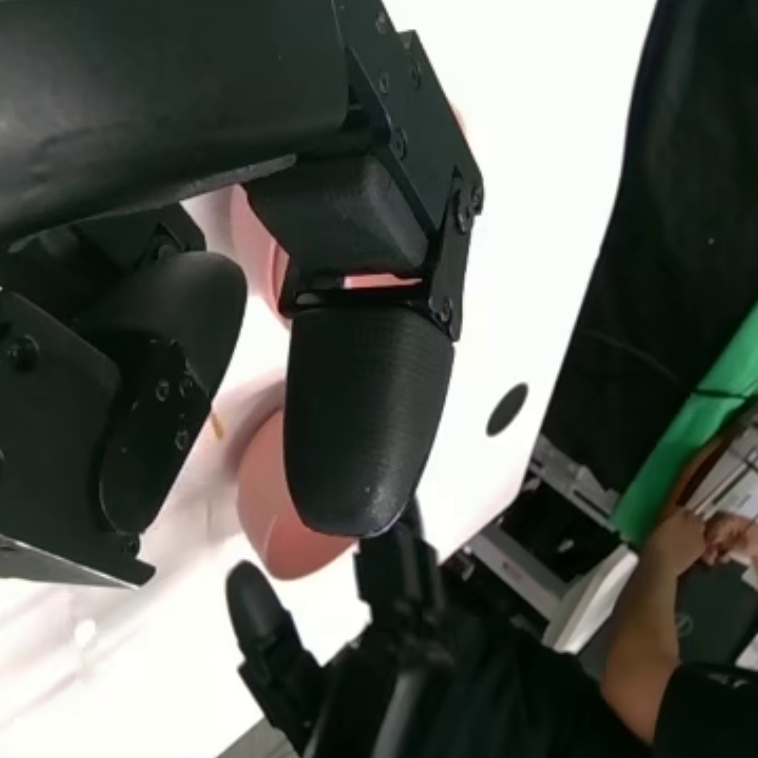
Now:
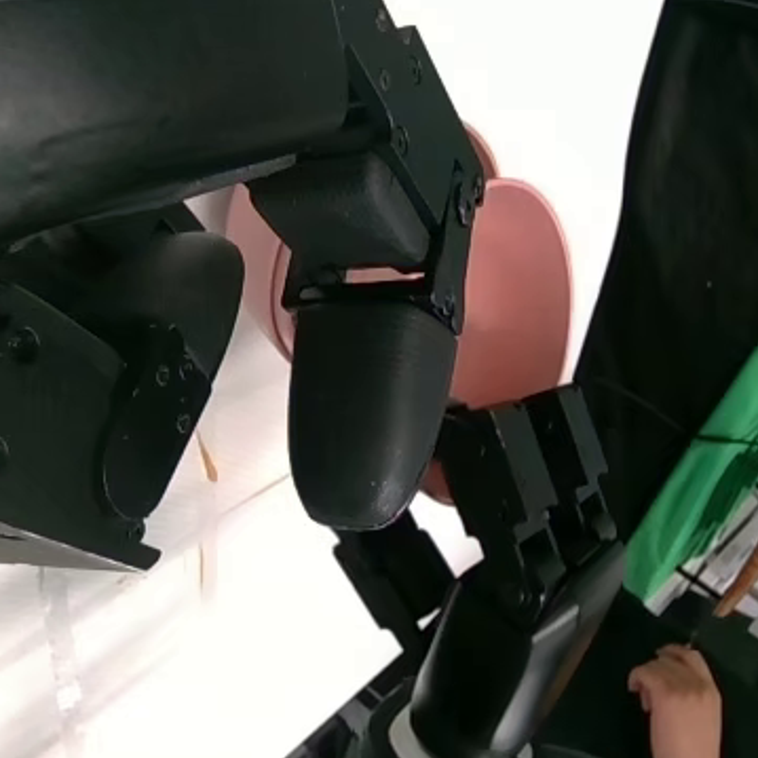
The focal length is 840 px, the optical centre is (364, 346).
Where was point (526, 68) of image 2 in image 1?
[527, 34]
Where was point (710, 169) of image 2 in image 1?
[715, 126]
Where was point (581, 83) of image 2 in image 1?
[582, 47]
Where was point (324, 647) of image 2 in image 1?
[327, 591]
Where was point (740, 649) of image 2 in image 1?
[732, 597]
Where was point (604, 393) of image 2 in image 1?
[604, 348]
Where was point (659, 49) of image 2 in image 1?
[668, 3]
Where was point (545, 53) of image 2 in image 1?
[546, 19]
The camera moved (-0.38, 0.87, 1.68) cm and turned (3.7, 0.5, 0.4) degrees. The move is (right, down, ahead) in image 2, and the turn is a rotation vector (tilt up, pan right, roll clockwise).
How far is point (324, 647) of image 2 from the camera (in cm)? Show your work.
Match in image 1: (327, 591)
Lens distortion: small
With the camera's turn undone = (327, 591) rotated by (-3.7, -0.5, -0.4) degrees = (321, 651)
Shift in y = 651 − 647 = 4 px, too small to triangulate
Depth by eye ≈ 66.3 cm
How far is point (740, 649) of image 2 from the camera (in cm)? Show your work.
Match in image 1: (732, 597)
Lens distortion: small
With the camera's turn undone = (732, 597) rotated by (-3.7, -0.5, -0.4) degrees = (733, 654)
Shift in x = 733 − 740 = -7 px, too small to triangulate
Depth by eye ≈ 143.5 cm
